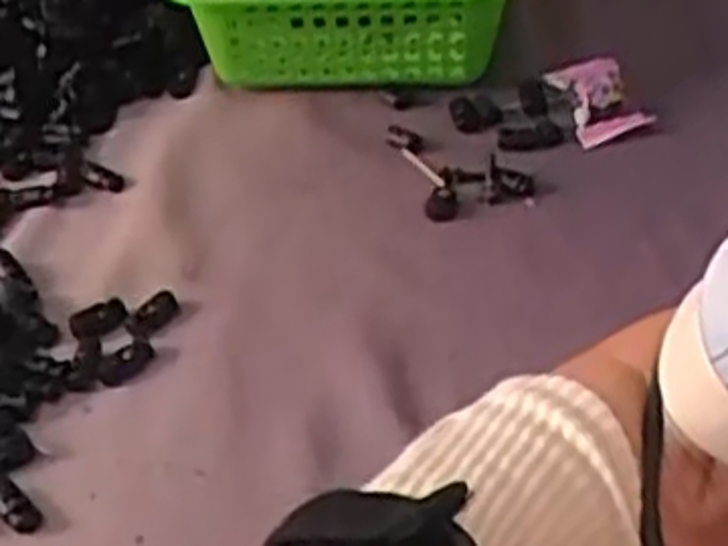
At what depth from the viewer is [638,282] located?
595 millimetres

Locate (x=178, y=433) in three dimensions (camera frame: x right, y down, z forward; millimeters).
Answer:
(-81, 70, 527)

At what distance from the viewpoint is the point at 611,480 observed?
30.9cm

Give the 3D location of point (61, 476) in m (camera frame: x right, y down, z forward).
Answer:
(-0.128, 0.086, 0.509)

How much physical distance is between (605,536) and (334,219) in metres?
0.366

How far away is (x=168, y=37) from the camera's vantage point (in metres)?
0.789

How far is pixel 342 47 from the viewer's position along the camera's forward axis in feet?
2.442

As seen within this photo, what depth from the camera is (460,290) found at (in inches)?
23.53

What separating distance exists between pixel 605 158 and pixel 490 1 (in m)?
0.112

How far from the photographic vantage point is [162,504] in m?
0.500

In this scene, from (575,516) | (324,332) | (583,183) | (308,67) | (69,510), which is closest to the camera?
(575,516)

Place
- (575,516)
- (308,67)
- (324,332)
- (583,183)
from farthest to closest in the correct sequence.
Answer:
(308,67) → (583,183) → (324,332) → (575,516)

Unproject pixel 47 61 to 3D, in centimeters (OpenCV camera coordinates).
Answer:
(-20.0, -13.3, 74.9)

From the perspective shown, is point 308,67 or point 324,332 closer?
point 324,332

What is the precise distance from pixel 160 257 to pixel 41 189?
3.94 inches

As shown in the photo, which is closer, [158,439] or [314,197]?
[158,439]

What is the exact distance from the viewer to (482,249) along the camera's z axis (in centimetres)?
62.4

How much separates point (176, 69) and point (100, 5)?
2.73 inches

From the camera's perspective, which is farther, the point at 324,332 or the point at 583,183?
the point at 583,183

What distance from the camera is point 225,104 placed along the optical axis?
748 mm

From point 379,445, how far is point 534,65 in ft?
1.715

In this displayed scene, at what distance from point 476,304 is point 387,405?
3.07 inches

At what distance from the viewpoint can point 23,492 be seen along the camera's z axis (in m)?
0.493
